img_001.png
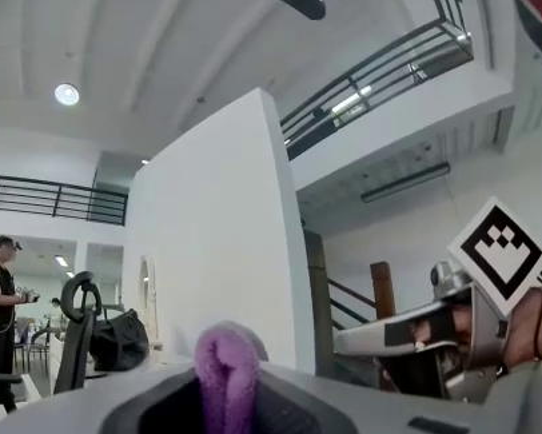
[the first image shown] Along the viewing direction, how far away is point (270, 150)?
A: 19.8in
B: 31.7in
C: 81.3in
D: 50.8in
B

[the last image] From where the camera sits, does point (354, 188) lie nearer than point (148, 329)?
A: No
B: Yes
A

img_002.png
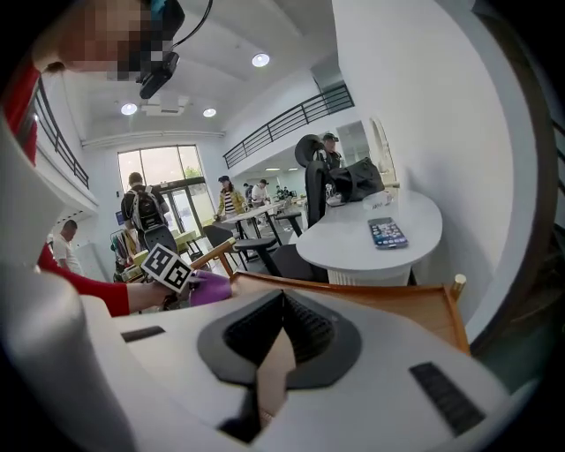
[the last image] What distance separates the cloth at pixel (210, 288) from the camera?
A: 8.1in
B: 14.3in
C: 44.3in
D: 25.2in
B

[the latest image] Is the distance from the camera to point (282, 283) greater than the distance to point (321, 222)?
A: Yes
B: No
B

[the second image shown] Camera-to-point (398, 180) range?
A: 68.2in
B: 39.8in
B

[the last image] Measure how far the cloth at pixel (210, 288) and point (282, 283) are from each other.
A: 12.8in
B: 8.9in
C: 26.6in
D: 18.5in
B

